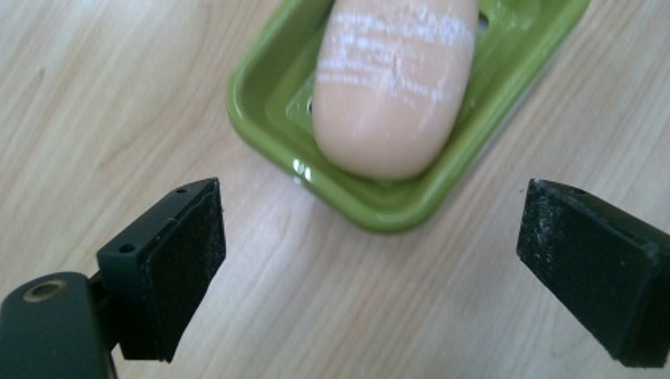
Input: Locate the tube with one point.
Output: I don't see any tube in this image.
